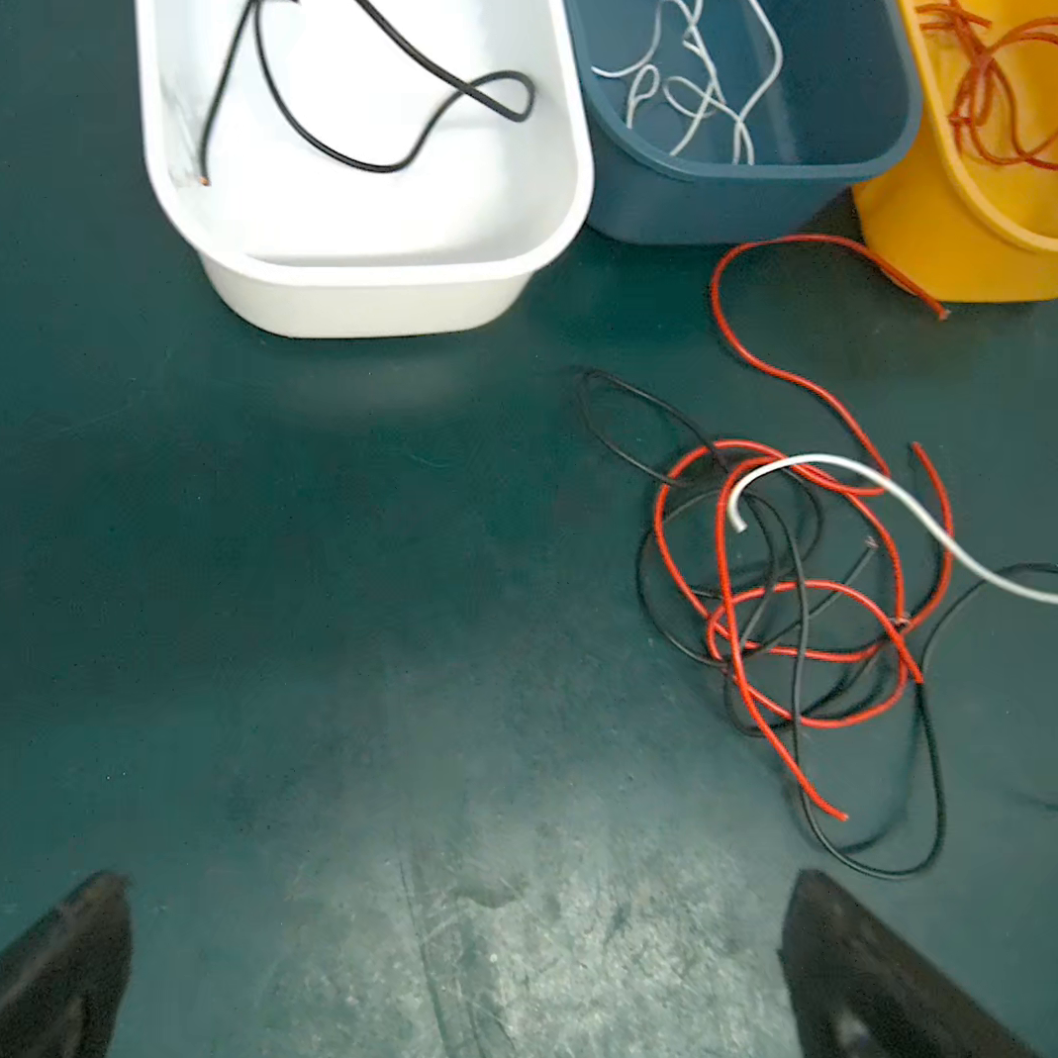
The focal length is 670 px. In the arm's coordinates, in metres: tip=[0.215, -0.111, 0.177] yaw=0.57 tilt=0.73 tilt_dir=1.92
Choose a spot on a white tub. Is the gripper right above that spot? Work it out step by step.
White tub: pixel (460, 207)
Where the gripper would land: (361, 791)
Gap right in the picture ≈ 0.041 m
Gap up in the picture ≈ 0.247 m
Picture right, in the arm's axes = (cos(yaw), sin(yaw)) = (cos(0.57), sin(0.57)) = (0.842, 0.540)
Picture up, in the arm's axes = (-sin(yaw), cos(yaw)) = (-0.540, 0.842)
Move = gap right × picture right + gap up × picture up = 0.041 × (0.842, 0.540) + 0.247 × (-0.540, 0.842) = (-0.099, 0.230) m
Goal = tip + move = (0.215, -0.111) + (-0.099, 0.230) = (0.116, 0.119) m
Length of the move = √((-0.099)² + 0.230²) = 0.250 m
Lined up (within 0.02 m)? 0.250 ≥ 0.02, so no
